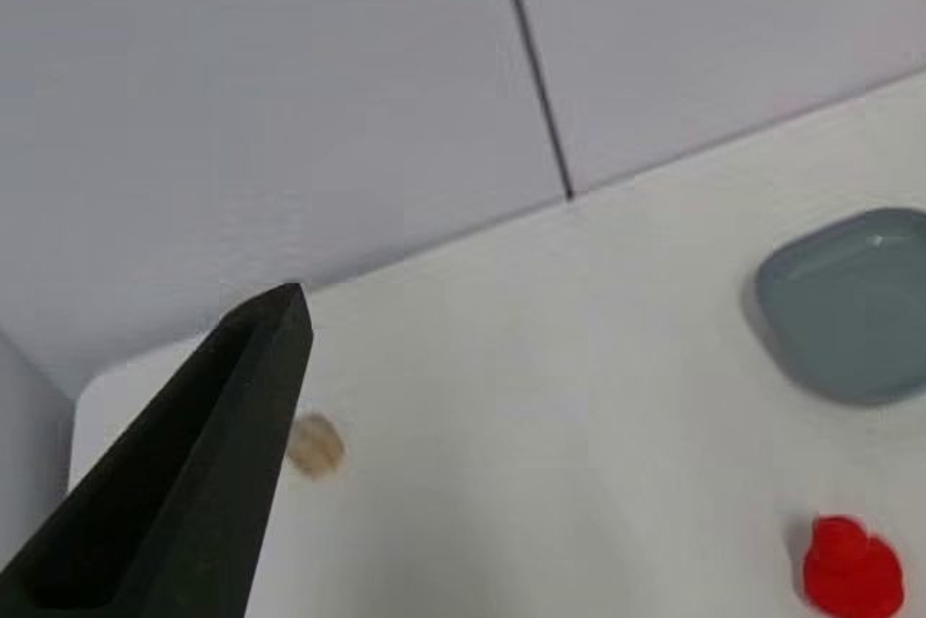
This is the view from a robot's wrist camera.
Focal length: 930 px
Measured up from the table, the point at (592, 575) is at 0.0 inches.
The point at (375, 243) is 0.6 inches above the table.
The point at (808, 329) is 0.0 inches above the table.
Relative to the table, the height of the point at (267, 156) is 4.3 inches.
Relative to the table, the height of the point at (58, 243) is 4.0 inches.
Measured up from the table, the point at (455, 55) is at 5.2 inches.
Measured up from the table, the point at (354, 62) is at 5.9 inches.
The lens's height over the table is 16.9 inches.
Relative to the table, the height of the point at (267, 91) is 5.9 inches.
